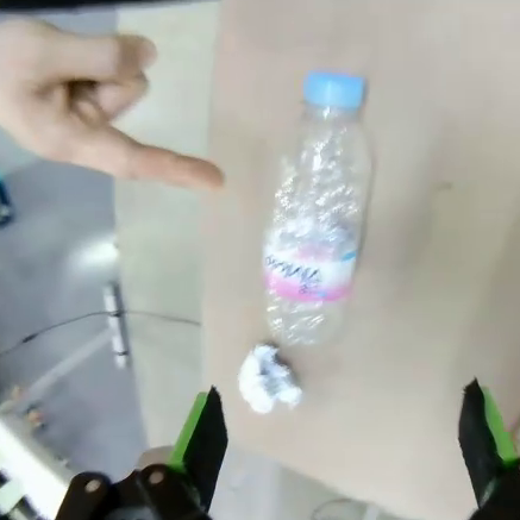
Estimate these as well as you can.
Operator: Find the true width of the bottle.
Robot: 2.3 inches
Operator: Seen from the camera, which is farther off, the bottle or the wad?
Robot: The wad
